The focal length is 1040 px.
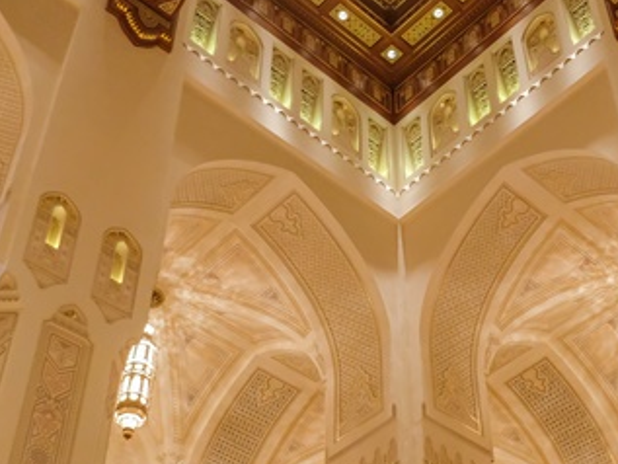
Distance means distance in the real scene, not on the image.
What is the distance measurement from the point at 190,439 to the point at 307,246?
2.61 meters

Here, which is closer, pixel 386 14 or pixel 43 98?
pixel 43 98

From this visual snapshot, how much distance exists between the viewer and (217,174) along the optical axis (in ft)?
27.4

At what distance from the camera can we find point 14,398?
17.4 feet

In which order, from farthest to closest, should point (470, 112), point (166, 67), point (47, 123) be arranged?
point (470, 112) → point (166, 67) → point (47, 123)

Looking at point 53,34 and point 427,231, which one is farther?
point 427,231

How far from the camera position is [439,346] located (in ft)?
27.0

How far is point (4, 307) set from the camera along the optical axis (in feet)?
18.4

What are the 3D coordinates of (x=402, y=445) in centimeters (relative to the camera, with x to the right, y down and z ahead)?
(68, 155, 750)

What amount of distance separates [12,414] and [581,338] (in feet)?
20.9

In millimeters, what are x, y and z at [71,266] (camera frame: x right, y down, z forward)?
(-1344, 196, 6031)

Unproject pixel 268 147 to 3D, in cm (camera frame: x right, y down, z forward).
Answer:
(-33, -69, 863)

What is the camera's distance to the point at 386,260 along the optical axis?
8.82 metres

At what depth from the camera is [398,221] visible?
9.19 meters

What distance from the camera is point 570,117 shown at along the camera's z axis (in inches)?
322

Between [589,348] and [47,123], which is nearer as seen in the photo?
[47,123]

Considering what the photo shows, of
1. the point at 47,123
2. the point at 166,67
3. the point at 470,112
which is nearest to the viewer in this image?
the point at 47,123

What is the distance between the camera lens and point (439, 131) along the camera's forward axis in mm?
9629

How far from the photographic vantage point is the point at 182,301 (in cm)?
982

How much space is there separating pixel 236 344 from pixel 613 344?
3.69 m

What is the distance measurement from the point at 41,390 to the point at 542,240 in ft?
16.0

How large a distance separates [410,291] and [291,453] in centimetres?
299

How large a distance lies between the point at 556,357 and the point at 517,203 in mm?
2250
